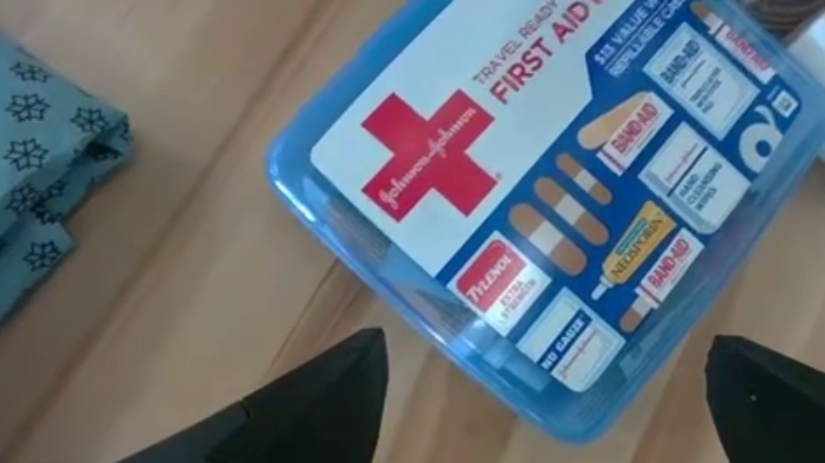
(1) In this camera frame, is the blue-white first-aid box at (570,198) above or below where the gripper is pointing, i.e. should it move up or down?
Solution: up
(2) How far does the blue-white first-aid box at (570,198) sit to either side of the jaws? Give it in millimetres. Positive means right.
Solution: 14
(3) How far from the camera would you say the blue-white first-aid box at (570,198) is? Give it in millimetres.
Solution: 183
